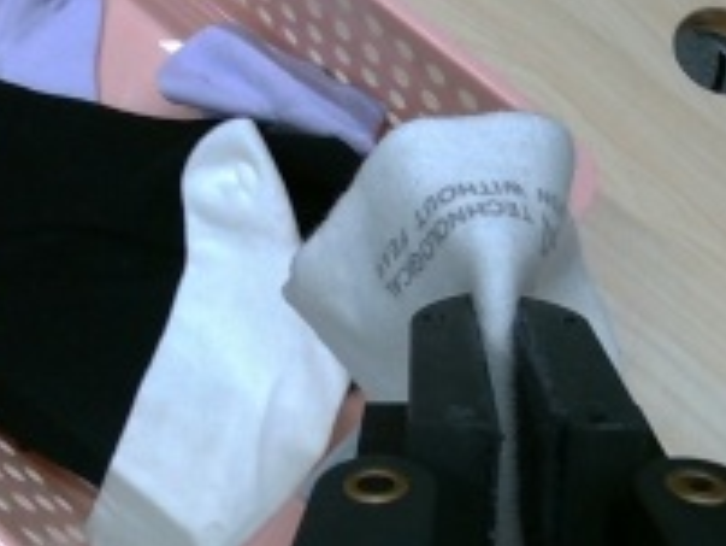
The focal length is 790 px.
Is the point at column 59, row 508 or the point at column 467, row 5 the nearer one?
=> point at column 59, row 508
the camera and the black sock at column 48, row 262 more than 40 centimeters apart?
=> no
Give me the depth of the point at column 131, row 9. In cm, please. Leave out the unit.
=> 37.3
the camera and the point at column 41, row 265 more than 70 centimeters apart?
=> no
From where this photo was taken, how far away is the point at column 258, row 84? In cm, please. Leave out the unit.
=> 33.4
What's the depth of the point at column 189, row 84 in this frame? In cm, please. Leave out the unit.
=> 33.6
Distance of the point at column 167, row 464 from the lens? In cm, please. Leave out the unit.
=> 28.6
